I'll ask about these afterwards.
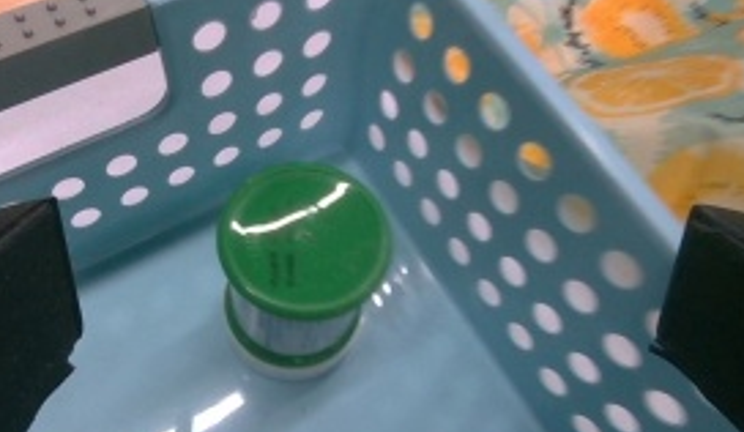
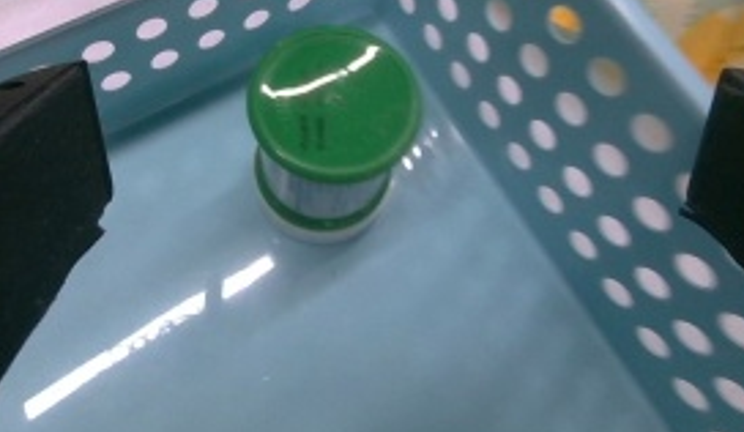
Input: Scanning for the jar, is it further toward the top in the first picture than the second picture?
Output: No.
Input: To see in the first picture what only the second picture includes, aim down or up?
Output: Down.
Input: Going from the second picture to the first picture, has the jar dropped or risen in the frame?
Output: Dropped.
